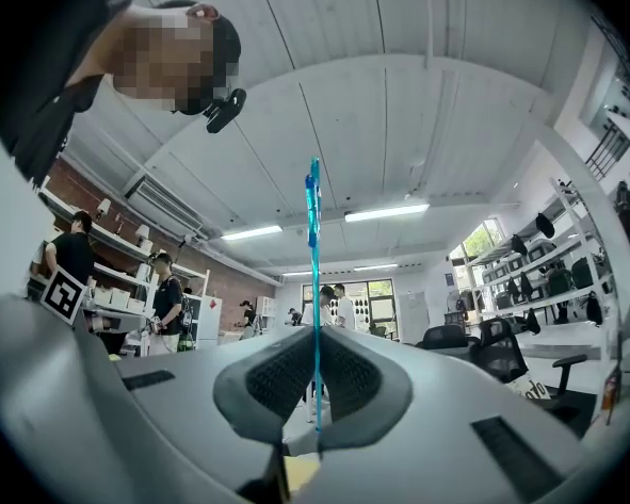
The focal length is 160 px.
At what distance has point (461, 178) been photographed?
1.744 m

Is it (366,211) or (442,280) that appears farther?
(442,280)

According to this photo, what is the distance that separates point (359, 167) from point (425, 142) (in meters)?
0.857

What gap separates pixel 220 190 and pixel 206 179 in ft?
0.892

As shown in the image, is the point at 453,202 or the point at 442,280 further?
the point at 442,280

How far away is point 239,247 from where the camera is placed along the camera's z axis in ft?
13.713

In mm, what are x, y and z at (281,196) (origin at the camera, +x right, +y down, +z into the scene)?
(-517, -858, 2396)

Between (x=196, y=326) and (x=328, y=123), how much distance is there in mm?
3753

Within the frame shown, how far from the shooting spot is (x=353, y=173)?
1933mm

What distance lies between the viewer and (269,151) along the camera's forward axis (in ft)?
5.471

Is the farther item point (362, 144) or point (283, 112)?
point (362, 144)

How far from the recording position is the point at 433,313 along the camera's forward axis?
4499 mm

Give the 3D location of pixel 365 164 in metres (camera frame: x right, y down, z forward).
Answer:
(0.619, -1.088, 1.793)

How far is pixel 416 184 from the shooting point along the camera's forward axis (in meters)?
2.006

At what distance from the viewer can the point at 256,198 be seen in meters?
2.444

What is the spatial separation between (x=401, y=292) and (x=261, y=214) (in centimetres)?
497.5

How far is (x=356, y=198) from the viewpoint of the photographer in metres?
2.379
